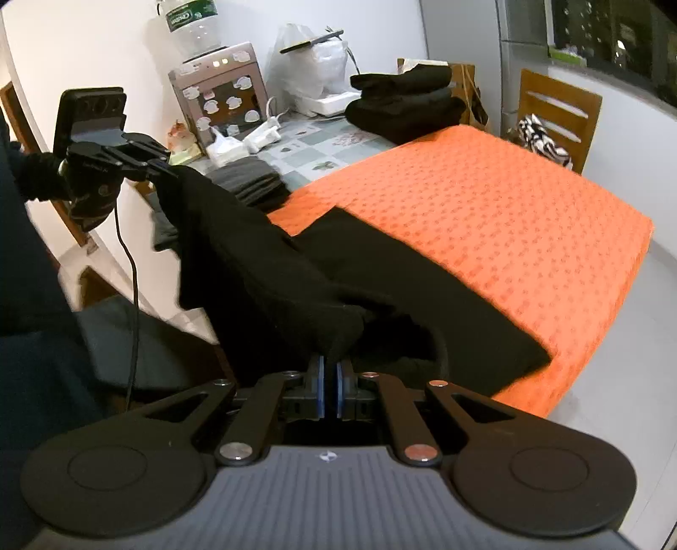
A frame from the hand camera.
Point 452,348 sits 12.9 in from the camera.
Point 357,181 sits 25.0 in from the camera.
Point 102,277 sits 17.4 in from the camera.
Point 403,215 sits 20.9 in from the camera.
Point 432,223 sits 19.7 in from the camera.
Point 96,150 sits 9.9 in from the camera.
